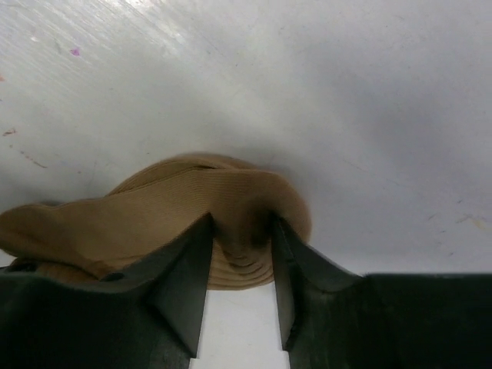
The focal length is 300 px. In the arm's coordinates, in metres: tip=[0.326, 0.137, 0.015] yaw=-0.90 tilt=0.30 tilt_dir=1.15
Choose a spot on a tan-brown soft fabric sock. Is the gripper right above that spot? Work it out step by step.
Tan-brown soft fabric sock: pixel (98, 236)
Going straight down, the gripper lands at: (241, 220)
Offset right in the image ≈ -0.080 m
Offset up in the image ≈ -0.018 m
Image right, in the arm's axes = (cos(yaw), sin(yaw)) = (cos(-0.90), sin(-0.90)) = (0.622, -0.783)
Image up, in the arm's axes = (-sin(yaw), cos(yaw)) = (0.783, 0.622)
Move = offset right · image right + offset up · image up = -0.080 · (0.622, -0.783) + (-0.018) · (0.783, 0.622) = (-0.064, 0.051) m
Goal = tip + move = (0.326, 0.137) + (-0.064, 0.051) = (0.262, 0.188) m
Length of the move = √((-0.064)² + 0.051²) = 0.082 m
Lined up (within 0.02 m)? 0.082 ≥ 0.02, so no
